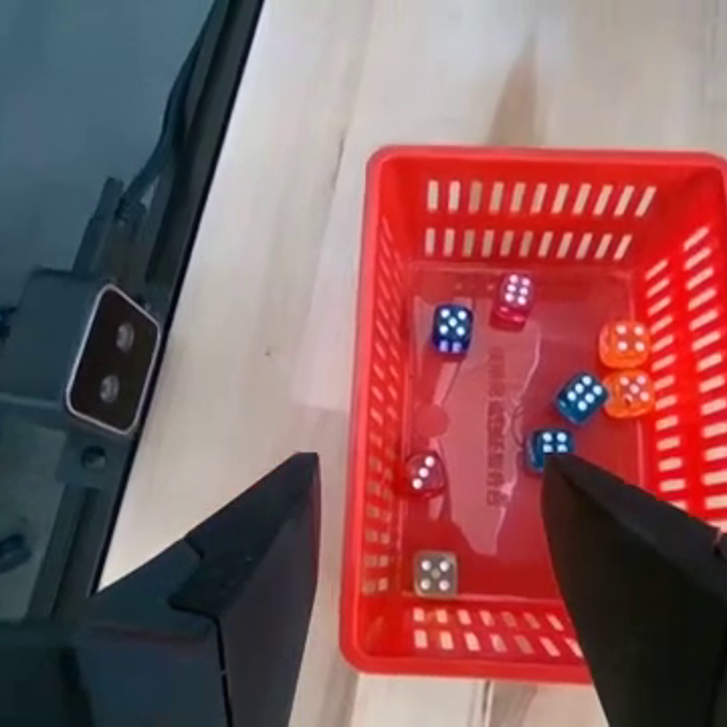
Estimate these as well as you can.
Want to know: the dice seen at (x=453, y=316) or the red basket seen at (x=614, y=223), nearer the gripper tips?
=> dice
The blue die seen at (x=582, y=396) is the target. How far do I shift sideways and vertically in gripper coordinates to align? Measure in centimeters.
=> 5.9 right, then 3.4 down
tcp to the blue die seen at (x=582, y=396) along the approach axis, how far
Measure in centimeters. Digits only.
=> 11.1
